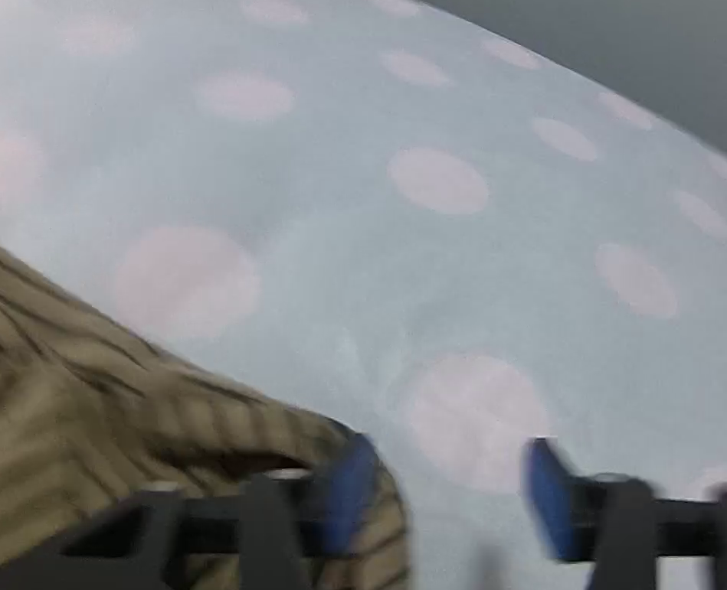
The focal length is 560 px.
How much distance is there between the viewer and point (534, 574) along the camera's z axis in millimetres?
158

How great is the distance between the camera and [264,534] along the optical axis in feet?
0.232

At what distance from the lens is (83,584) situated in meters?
0.056

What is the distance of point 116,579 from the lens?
0.058 meters

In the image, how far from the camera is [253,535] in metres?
0.070

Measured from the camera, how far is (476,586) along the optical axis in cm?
15.3

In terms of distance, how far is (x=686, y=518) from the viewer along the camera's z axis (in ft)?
0.227

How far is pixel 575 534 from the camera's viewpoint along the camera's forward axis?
0.075 m
